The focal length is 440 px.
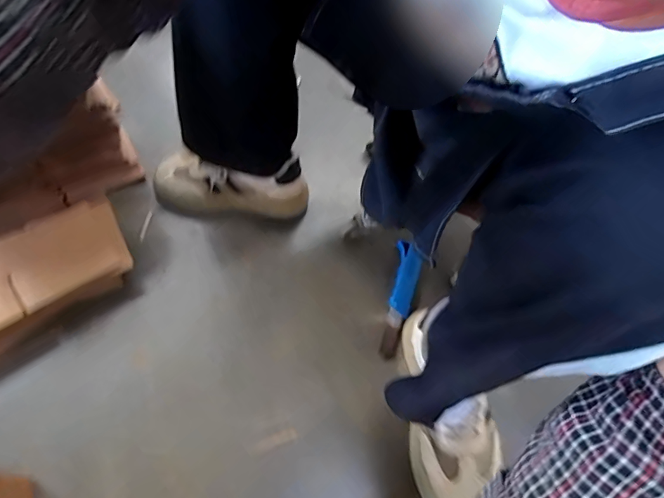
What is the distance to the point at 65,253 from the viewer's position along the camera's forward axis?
56.7cm

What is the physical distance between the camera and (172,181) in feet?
2.182

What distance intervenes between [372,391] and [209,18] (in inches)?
19.52

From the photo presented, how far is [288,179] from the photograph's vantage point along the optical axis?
65.8 centimetres

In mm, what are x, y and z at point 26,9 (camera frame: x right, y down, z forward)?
(-163, -127, 222)

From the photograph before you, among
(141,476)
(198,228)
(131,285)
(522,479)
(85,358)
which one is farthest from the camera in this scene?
(198,228)

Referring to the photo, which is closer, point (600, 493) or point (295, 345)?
point (600, 493)

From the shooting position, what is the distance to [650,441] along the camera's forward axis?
0.833 feet

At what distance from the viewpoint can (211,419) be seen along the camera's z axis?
20.97 inches

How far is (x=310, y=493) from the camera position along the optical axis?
0.522 meters

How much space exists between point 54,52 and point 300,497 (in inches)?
19.94

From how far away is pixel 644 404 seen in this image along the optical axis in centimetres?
25.7

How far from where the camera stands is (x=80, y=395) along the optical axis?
504 millimetres

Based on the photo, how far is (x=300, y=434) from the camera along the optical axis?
1.777 feet

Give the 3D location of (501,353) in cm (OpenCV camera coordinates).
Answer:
(11.6, 7.2, 31.0)

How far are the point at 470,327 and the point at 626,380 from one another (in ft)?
0.352

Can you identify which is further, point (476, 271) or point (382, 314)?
point (382, 314)

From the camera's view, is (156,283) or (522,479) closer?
(522,479)

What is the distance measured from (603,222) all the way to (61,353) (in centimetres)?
60.1

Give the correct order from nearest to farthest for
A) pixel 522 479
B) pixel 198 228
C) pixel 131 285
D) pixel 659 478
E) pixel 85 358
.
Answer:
pixel 659 478, pixel 522 479, pixel 85 358, pixel 131 285, pixel 198 228

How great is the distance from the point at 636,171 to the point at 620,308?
6.5cm

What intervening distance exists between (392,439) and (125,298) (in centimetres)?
40.6

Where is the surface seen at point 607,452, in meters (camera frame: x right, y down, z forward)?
(0.157, 0.116, 0.261)
